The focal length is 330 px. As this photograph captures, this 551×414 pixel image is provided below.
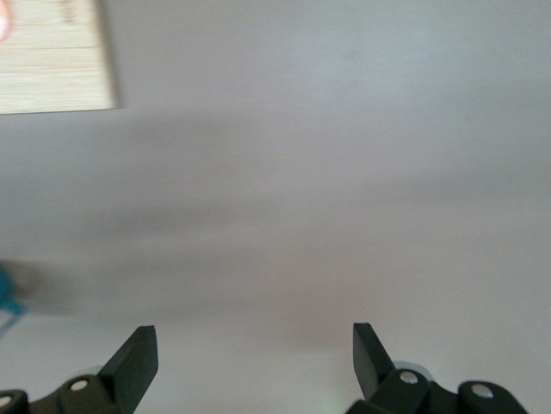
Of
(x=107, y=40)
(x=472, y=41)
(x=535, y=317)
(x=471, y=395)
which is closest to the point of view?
(x=471, y=395)

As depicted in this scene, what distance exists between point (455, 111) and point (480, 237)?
186 millimetres

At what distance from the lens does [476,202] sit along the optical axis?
45.4cm

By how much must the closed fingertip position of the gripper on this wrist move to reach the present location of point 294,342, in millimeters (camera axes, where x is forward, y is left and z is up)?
(351, -36, -148)

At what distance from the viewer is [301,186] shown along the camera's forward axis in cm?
43.3

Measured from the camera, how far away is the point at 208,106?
15.52 inches

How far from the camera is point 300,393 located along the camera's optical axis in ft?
1.80

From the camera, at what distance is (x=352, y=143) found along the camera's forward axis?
41.8 centimetres

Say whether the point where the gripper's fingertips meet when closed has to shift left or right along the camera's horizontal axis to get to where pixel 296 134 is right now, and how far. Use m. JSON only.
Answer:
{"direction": "right", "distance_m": 0.034}

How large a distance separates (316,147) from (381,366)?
330mm

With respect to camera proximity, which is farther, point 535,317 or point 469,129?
point 535,317

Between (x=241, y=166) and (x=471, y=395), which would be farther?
(x=241, y=166)

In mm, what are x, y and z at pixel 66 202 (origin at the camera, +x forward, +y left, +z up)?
(422, 269, 8)

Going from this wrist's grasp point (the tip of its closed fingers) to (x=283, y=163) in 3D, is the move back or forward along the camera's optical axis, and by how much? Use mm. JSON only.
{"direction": "forward", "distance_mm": 258}

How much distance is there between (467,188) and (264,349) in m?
0.38

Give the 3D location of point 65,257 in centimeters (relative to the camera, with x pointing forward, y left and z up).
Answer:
(44.6, 28.8, -6.6)

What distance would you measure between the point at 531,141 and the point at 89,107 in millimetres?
551

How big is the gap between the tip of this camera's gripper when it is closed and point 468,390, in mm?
95

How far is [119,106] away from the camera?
388 mm

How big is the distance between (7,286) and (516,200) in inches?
27.77

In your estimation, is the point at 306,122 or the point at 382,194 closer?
the point at 306,122

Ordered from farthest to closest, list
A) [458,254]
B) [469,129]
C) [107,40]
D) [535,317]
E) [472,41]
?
[535,317], [458,254], [469,129], [472,41], [107,40]

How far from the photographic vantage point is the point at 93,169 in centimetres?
41.0

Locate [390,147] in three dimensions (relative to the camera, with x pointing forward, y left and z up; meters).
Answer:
(0.423, -0.143, 0.077)

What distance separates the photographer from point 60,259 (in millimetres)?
447

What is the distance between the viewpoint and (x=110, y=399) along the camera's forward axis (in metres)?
0.10

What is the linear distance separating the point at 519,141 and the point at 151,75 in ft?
1.53
